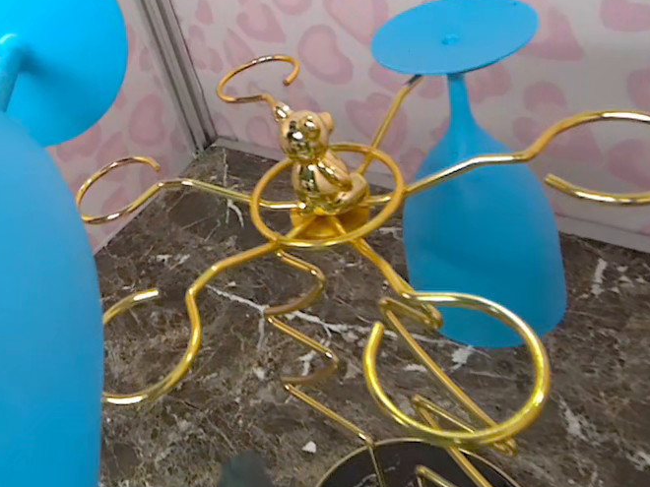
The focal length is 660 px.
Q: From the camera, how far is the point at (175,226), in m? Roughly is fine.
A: approximately 0.81 m
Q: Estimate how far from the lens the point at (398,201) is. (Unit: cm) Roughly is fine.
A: approximately 30 cm
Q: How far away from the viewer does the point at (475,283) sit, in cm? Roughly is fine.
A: approximately 41 cm
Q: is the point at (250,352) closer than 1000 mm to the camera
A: yes
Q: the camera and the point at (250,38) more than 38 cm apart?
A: yes
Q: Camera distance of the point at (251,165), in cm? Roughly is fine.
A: approximately 87 cm
